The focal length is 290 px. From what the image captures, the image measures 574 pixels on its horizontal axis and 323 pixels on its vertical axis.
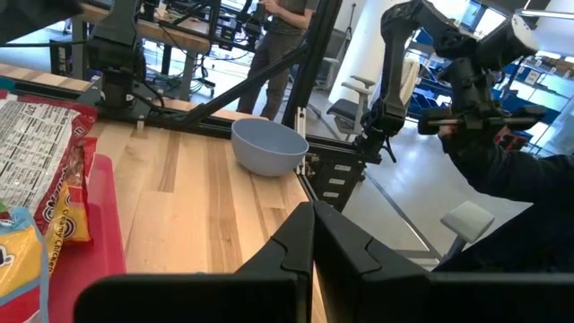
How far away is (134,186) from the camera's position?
0.42 meters

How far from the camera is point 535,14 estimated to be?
459.7 centimetres

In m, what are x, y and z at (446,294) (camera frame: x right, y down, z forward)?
(0.019, 0.016, 0.035)

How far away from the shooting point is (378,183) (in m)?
2.79

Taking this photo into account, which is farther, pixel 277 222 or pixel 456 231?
pixel 456 231

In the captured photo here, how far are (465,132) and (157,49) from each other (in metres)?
3.24

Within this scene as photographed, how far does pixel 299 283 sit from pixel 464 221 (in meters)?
0.93

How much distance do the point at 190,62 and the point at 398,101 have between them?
1.64 metres

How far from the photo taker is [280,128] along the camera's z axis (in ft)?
2.00

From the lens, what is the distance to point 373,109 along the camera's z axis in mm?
733

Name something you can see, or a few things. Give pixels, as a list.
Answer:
- blue bowl (268, 147)

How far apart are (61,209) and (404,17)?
0.71 metres

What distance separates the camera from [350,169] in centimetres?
76.6

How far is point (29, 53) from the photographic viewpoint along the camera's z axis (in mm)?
2552

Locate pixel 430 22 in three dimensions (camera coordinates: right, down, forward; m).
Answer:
(0.290, -0.291, 0.591)

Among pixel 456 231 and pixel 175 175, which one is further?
pixel 456 231

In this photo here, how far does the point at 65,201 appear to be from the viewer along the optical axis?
0.902ft

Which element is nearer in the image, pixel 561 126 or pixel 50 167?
pixel 50 167
